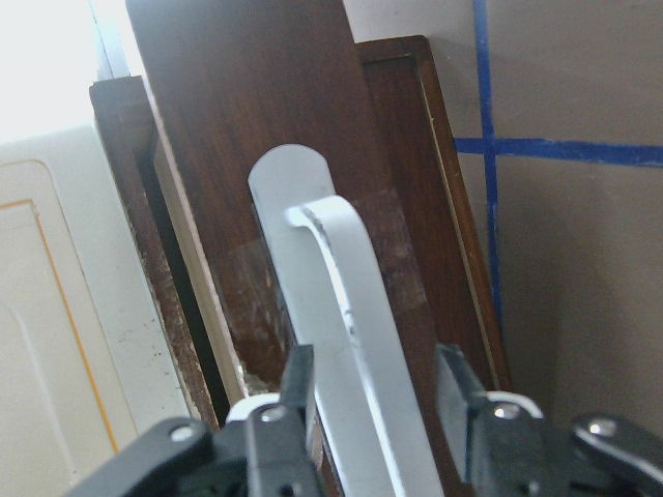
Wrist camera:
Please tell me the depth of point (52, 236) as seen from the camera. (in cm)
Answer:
Estimated at 23.8 centimetres.
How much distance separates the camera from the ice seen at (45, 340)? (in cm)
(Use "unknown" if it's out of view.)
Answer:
unknown
